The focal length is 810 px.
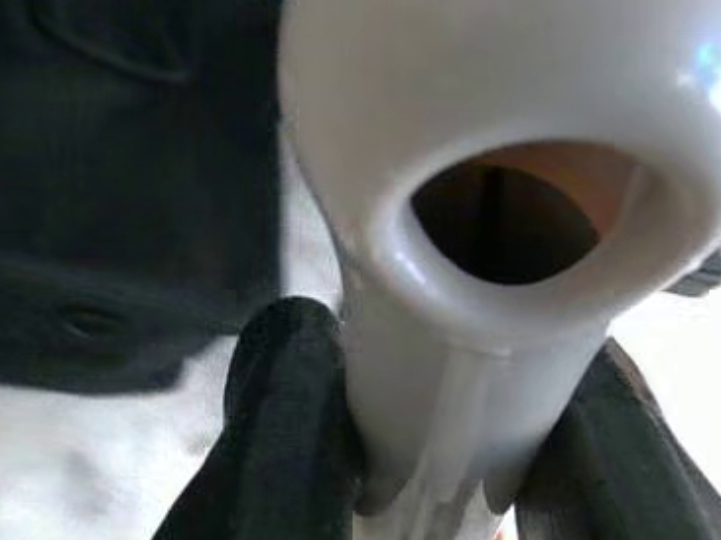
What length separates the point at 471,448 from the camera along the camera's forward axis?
0.236 ft

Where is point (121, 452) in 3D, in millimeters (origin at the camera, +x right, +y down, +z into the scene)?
(-255, 195, 839)

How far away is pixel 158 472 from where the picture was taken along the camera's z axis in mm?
850

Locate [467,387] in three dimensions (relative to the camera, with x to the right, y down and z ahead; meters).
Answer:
(0.009, 0.010, 0.065)

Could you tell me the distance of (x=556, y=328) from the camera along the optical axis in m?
0.061

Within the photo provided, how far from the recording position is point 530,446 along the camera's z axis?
7.4cm

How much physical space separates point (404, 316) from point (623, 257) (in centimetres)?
1.7

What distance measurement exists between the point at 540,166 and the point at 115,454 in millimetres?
844

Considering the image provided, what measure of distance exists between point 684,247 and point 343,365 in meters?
0.035

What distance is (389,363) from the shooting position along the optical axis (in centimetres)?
6.8

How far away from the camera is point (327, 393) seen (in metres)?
0.074

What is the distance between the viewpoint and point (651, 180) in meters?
0.061

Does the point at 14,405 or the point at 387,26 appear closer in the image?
the point at 387,26

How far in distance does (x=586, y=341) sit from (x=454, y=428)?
0.014 metres

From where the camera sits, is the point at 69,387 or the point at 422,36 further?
the point at 69,387

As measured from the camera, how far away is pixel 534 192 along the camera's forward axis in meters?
0.063

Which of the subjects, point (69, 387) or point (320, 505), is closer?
point (320, 505)

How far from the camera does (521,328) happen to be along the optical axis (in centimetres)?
6.1

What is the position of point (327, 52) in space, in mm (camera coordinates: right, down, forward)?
(-3, -17, 64)
